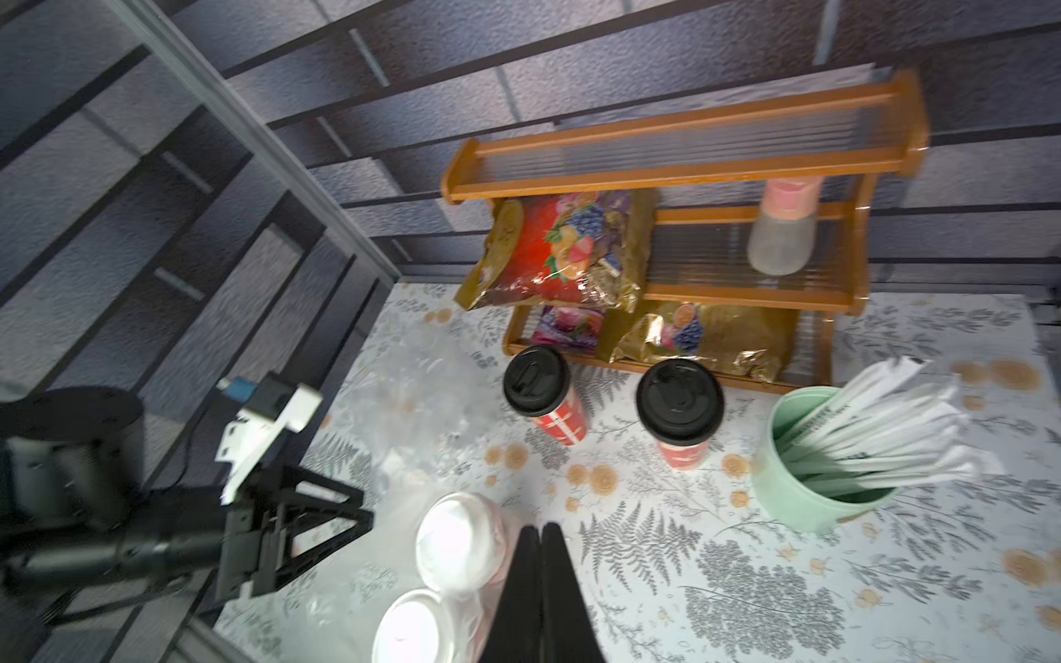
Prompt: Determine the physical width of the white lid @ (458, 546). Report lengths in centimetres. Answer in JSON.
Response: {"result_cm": 9.3}

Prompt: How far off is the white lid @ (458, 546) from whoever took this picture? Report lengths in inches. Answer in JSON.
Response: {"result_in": 14.9}

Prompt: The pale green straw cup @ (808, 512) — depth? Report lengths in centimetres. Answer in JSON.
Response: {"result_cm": 37.0}

